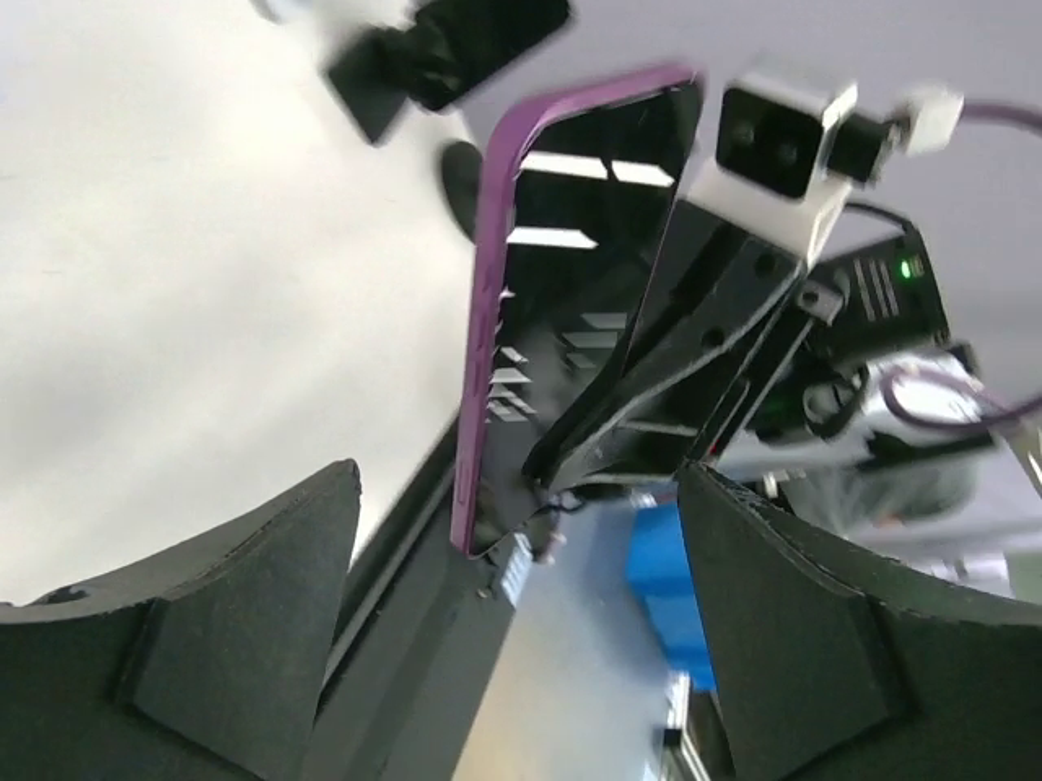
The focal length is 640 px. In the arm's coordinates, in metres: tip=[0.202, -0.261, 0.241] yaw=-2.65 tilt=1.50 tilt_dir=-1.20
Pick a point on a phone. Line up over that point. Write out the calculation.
Phone: pixel (490, 326)
Going straight down, the gripper lands at: (1, 591)
Error right in the picture ≈ -0.019 m (measured parallel to the ground, though from here the point appears right of the landing spot)
Error up in the picture ≈ 0.030 m
Picture right, in the arm's axes = (cos(yaw), sin(yaw)) = (cos(-2.65), sin(-2.65)) = (-0.882, -0.472)
Picture up, in the arm's axes = (-sin(yaw), cos(yaw)) = (0.472, -0.882)
Move = error right × picture right + error up × picture up = -0.019 × (-0.882, -0.472) + 0.030 × (0.472, -0.882) = (0.031, -0.017) m
New position = tip + move = (0.202, -0.261) + (0.031, -0.017) = (0.233, -0.278) m
Distance to move = √(0.031² + (-0.017)²) = 0.035 m
Lined up to begin with (within 0.02 m)? 0.035 ≥ 0.02, so no
